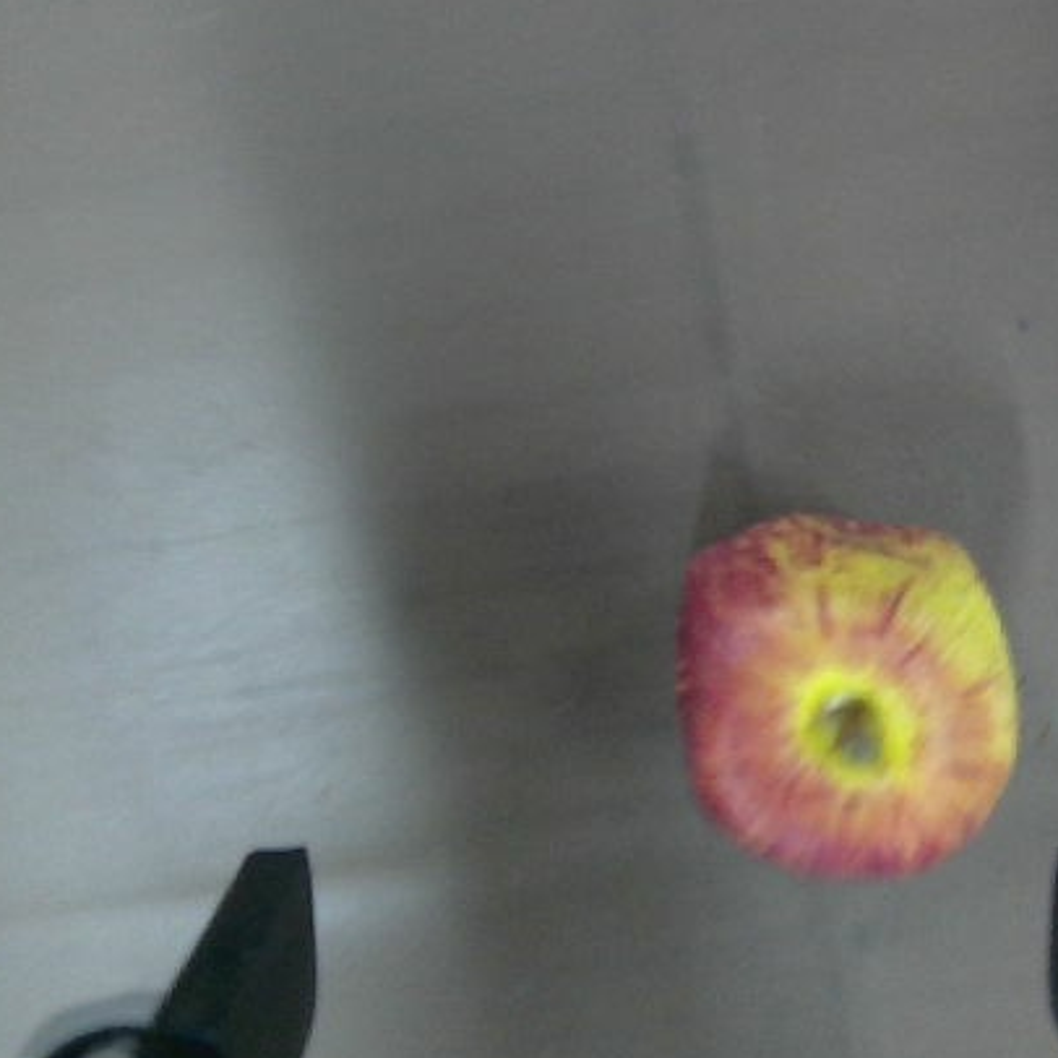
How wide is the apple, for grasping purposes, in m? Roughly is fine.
0.06 m.
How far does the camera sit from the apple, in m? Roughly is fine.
0.21 m.
